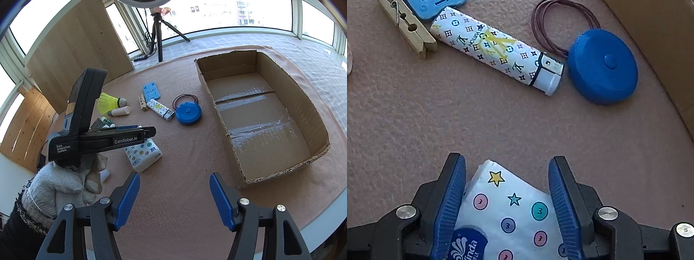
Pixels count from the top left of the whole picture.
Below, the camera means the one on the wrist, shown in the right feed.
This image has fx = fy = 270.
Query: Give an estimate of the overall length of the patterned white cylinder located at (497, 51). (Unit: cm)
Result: 8.1 cm
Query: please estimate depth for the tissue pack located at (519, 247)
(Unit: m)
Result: 0.098 m
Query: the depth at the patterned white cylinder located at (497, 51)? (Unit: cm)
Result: 15.0 cm
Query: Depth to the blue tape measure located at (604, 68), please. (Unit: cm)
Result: 15.6 cm
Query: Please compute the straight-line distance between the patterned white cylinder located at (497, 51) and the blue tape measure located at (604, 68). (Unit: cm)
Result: 6.5 cm
